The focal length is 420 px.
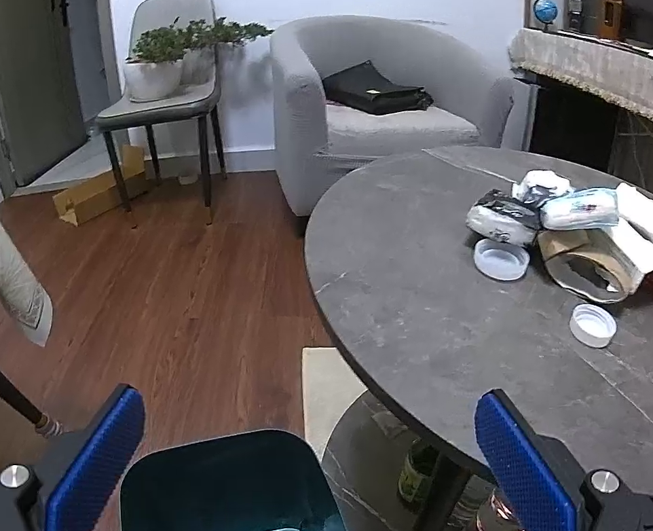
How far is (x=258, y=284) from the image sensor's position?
1139mm

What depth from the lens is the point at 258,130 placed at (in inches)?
68.34

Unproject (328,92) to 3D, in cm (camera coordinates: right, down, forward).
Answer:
(1.0, -62.4, 141.4)

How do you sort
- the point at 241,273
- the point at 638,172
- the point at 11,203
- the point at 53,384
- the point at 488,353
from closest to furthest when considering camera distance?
the point at 488,353
the point at 53,384
the point at 241,273
the point at 638,172
the point at 11,203

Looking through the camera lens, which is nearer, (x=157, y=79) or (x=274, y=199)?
(x=157, y=79)

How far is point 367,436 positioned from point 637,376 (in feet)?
1.522

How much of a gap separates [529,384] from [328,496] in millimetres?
291

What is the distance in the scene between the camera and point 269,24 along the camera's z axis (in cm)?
147.6

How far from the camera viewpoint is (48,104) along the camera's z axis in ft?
6.708

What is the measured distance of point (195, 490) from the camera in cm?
46.6

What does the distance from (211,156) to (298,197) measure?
0.737 metres

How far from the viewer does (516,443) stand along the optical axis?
0.086 metres

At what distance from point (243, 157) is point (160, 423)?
130.6 centimetres

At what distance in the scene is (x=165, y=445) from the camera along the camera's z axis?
0.709 meters

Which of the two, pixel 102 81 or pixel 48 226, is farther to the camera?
pixel 102 81

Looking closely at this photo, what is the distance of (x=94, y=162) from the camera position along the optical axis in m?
2.085

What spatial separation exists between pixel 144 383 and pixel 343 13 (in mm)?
1504

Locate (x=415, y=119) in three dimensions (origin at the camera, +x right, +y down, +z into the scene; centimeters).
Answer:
(28.1, -45.5, 122.8)

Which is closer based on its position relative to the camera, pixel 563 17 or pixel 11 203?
pixel 563 17

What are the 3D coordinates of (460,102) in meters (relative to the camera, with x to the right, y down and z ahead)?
(0.442, -0.531, 1.245)

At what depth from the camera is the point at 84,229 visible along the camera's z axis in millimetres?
1429

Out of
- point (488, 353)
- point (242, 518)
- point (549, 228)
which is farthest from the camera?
point (242, 518)

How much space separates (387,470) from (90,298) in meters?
0.966
